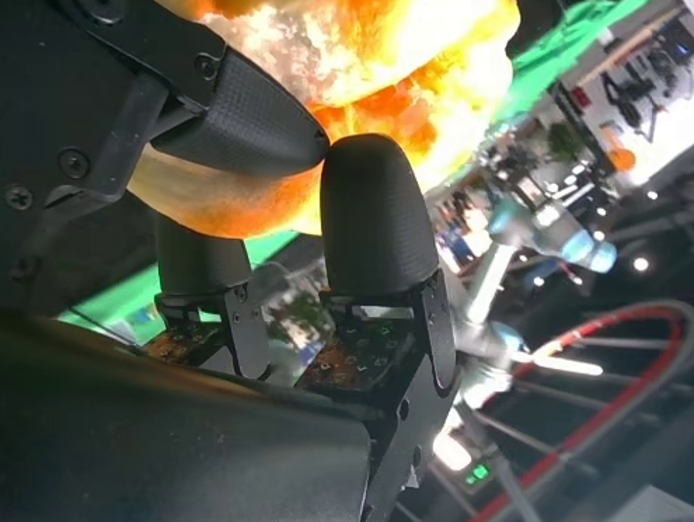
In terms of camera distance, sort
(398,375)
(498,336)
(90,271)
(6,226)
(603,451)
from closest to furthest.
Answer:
(6,226), (398,375), (90,271), (498,336), (603,451)

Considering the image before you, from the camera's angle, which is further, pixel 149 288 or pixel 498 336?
pixel 498 336

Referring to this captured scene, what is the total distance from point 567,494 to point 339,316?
14.042 feet

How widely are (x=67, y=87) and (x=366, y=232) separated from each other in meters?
0.057

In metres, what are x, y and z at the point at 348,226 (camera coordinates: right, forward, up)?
(0.000, 0.110, 0.007)

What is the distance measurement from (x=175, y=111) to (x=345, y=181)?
37 millimetres

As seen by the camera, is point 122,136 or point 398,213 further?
point 398,213

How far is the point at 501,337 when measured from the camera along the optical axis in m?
1.698

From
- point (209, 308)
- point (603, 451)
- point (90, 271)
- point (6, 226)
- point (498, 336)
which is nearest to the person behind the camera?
point (6, 226)

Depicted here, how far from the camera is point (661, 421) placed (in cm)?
391.0

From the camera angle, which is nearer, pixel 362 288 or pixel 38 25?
pixel 38 25

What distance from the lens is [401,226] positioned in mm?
107

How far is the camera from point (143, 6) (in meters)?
0.074

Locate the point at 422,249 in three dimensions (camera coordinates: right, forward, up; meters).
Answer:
(0.016, 0.111, 0.002)

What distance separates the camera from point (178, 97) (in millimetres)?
78

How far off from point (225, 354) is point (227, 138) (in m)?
0.062

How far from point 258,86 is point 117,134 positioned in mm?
26

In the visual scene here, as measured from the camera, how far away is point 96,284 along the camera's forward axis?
2.904ft

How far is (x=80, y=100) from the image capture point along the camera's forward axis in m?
0.069

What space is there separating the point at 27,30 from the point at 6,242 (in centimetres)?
2.5

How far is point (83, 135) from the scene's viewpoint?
69 mm

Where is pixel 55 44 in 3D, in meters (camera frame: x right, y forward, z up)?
(-0.035, 0.068, 0.026)

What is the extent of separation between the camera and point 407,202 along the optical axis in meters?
0.108
